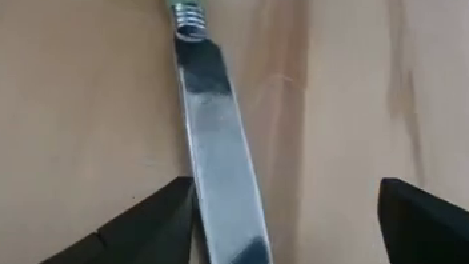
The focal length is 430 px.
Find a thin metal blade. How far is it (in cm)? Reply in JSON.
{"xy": [221, 164], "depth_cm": 10.9}
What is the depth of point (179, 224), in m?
0.09
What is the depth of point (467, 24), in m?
0.19
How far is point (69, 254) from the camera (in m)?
0.07
